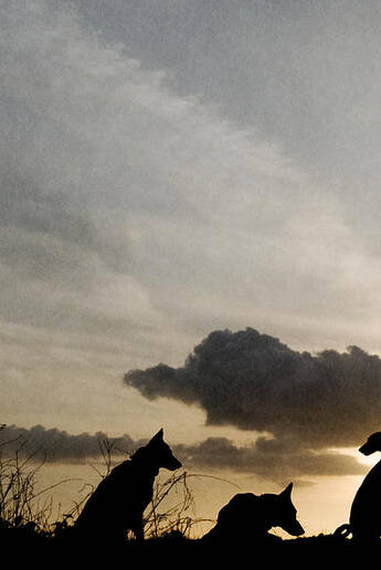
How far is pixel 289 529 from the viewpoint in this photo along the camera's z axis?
14.8m

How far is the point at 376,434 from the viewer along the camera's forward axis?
14.6 metres

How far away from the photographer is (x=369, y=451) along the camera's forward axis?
1458cm

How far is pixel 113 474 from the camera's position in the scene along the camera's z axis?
11.8 meters

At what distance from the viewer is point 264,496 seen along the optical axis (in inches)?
574

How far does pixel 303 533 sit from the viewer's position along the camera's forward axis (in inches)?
584

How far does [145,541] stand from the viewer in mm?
10898
